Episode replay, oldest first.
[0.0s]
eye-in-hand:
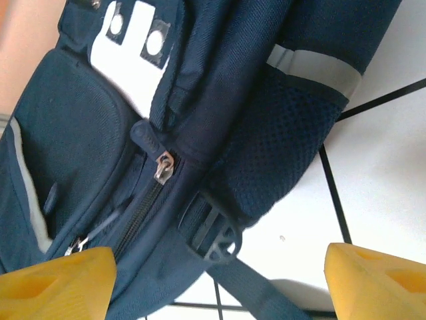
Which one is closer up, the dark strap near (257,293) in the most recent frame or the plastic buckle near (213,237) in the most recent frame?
plastic buckle
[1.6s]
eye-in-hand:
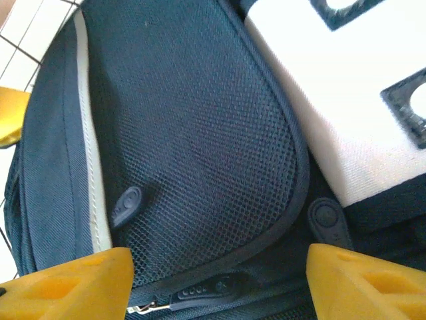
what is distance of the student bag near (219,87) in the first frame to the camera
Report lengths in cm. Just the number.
13.1
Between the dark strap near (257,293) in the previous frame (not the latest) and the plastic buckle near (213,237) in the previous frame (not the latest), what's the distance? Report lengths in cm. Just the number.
6.1
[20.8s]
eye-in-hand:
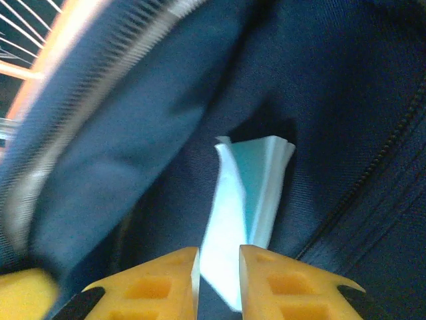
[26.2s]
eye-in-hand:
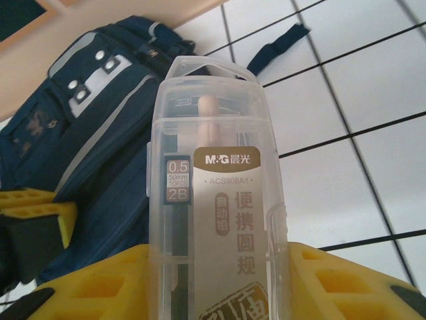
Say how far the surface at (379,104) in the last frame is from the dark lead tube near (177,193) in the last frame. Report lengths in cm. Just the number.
26.2
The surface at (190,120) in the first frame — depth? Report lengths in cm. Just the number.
14.2
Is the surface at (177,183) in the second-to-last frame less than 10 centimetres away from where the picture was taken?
no
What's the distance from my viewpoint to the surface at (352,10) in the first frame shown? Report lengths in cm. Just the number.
10.6
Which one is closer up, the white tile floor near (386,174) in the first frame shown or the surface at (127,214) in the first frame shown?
white tile floor near (386,174) in the first frame shown
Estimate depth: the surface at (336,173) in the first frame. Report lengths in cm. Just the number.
14.3
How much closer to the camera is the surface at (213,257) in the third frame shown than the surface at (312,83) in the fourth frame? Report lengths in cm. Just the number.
16.1
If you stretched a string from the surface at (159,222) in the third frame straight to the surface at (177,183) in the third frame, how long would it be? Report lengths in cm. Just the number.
3.5
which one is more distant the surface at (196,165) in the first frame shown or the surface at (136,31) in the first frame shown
surface at (136,31) in the first frame shown
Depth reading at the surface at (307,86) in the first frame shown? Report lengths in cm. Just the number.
11.5
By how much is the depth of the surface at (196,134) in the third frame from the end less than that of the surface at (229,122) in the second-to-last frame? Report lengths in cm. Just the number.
3.6
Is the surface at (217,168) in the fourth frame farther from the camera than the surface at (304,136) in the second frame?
no
